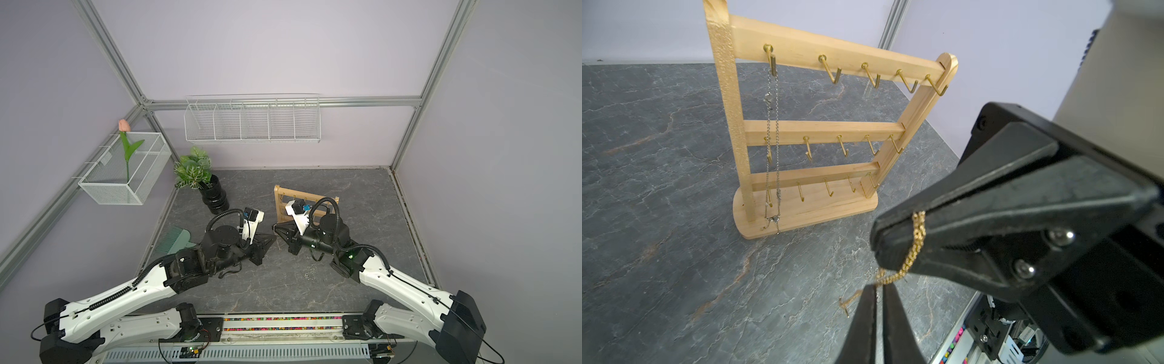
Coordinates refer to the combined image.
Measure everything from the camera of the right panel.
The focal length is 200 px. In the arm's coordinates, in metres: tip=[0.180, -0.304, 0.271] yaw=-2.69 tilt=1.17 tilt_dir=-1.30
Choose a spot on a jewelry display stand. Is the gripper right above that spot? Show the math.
Jewelry display stand: at (821, 129)
Going straight down, the gripper lands at: (876, 295)
Offset right in the image ≈ -0.039 m
Offset up in the image ≈ 0.172 m
Image right, in the arm's axes = (cos(yaw), sin(yaw)) = (cos(-2.69), sin(-2.69)) = (-0.900, -0.436)
Image up, in the arm's axes = (-sin(yaw), cos(yaw)) = (0.436, -0.900)
Move = offset right * image right + offset up * image up = -0.039 * (-0.900, -0.436) + 0.172 * (0.436, -0.900) = (0.110, -0.138) m
Goal = tip + move = (0.180, -0.304) + (0.110, -0.138) = (0.290, -0.442) m
Length of the move = sqrt(0.110^2 + (-0.138)^2) = 0.176 m
Lined up (within 0.02 m)? 0.176 >= 0.02, so no
